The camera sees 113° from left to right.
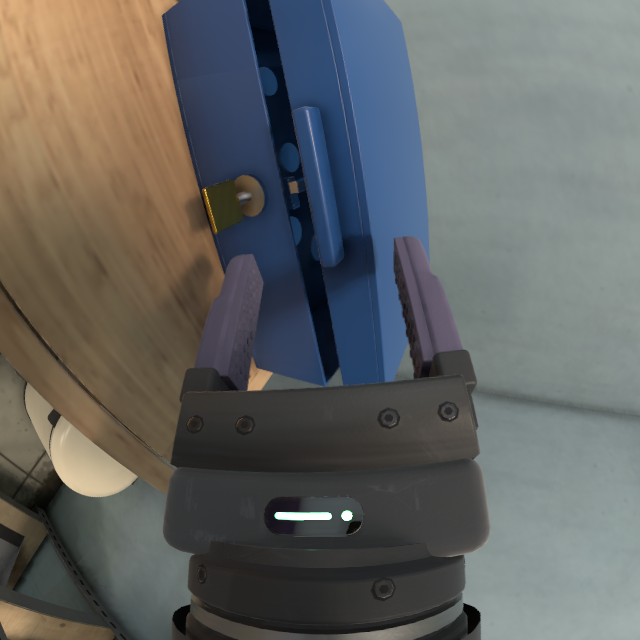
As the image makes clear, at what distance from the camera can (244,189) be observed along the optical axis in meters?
0.150

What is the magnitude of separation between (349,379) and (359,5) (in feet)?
0.697

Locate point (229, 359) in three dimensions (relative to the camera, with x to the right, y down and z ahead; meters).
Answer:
(-0.027, 0.012, 0.094)

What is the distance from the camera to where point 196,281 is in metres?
0.180

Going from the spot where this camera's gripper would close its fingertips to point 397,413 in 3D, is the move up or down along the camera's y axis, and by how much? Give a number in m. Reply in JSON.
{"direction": "down", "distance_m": 0.044}

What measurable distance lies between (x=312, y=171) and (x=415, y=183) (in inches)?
5.26

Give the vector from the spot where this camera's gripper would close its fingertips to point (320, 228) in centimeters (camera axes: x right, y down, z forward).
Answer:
(-0.2, -1.5, 0.5)

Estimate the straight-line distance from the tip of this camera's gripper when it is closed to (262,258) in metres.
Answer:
0.058

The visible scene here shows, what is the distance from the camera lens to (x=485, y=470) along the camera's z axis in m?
0.515

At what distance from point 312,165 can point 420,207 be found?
0.154 m

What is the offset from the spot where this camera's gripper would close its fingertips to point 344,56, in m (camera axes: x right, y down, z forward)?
(0.008, -0.080, -0.030)

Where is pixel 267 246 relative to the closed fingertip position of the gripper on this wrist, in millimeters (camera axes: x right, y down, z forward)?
(-30, -15, 39)

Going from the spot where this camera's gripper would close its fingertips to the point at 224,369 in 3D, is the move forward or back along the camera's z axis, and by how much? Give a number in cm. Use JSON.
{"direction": "back", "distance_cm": 3.6}

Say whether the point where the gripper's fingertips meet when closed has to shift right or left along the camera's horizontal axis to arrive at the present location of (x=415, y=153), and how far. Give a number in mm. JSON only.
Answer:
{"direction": "right", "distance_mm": 72}

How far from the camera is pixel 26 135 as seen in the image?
0.079m

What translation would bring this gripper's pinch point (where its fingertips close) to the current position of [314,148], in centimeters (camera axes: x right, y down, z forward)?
(-0.4, -4.3, -1.4)

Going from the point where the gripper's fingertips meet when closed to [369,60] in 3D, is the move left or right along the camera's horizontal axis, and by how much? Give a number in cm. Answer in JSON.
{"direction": "right", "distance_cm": 2.2}

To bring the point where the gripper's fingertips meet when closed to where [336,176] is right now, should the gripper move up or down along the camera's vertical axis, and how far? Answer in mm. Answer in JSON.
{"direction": "up", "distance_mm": 37}

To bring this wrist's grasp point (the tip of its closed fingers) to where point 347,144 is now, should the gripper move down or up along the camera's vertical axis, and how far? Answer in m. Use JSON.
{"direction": "up", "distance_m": 0.048}

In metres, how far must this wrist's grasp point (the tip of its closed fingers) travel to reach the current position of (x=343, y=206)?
0.028
